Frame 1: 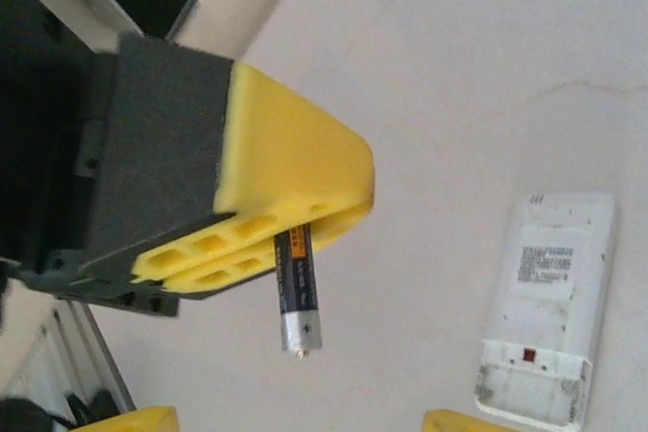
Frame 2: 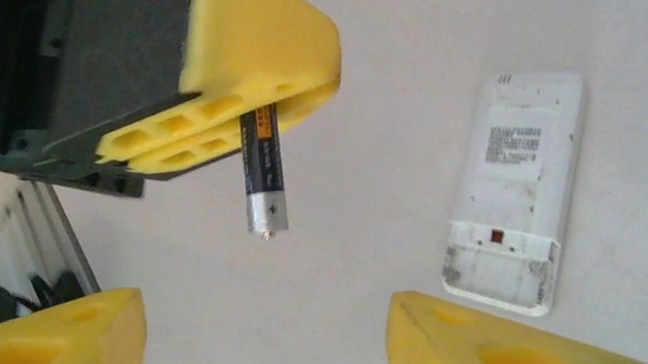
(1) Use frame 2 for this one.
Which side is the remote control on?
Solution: right
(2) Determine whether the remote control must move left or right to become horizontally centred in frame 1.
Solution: left
